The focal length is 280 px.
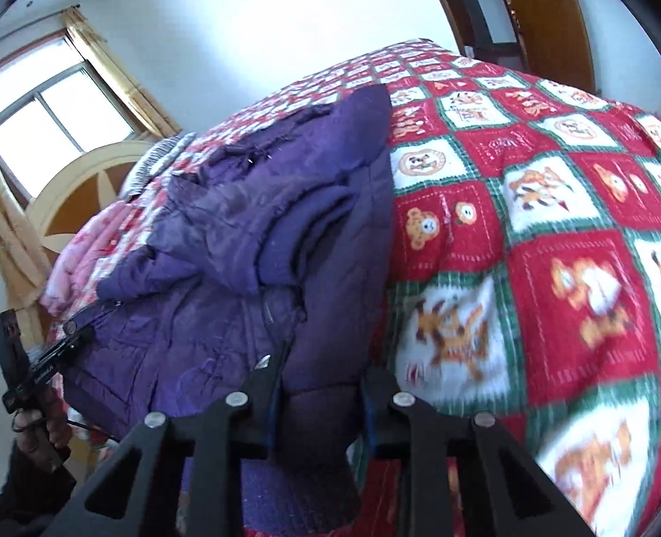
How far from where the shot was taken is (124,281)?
23.5 cm

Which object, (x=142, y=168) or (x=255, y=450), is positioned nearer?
(x=255, y=450)

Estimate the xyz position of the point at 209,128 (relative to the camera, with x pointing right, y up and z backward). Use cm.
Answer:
(-113.5, 136.3, -219.8)

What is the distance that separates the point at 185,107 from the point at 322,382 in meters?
2.820

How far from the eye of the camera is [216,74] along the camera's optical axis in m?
1.796

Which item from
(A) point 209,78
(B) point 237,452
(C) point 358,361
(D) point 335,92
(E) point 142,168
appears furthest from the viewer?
(A) point 209,78

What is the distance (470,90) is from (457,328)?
404 millimetres

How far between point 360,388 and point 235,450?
50mm

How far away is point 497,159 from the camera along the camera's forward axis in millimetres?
212

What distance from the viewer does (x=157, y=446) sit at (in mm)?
49

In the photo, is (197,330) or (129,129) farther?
(129,129)

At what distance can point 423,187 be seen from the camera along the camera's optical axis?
0.764 feet

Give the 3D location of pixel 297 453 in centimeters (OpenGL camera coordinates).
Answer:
(-1.1, -6.7, -8.3)

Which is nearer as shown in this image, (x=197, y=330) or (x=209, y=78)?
(x=197, y=330)

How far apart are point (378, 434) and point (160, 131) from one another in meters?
2.351

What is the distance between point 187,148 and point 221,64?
1.084 meters

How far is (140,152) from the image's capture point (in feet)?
4.924

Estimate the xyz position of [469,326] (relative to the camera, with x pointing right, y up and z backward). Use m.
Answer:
(0.081, -0.033, -0.142)

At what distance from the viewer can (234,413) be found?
0.222 feet

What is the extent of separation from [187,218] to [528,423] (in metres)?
0.280

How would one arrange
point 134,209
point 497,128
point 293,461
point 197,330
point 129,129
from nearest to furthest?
point 293,461 → point 197,330 → point 497,128 → point 134,209 → point 129,129

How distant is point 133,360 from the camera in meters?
0.204

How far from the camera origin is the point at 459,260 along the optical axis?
172mm
